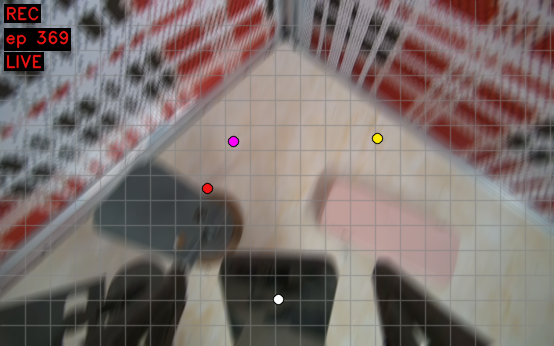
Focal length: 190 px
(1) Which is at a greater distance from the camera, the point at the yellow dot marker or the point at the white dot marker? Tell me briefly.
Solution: the point at the yellow dot marker
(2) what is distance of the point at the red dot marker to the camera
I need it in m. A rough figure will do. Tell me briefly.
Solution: About 0.30 m from the camera.
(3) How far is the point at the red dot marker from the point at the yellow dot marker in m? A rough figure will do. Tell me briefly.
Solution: Around 0.27 m, point to point.
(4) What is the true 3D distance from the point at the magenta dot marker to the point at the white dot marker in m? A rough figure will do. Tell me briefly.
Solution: About 0.24 m, straight-line.
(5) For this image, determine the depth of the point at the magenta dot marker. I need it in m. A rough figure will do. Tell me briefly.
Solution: Around 0.32 m.
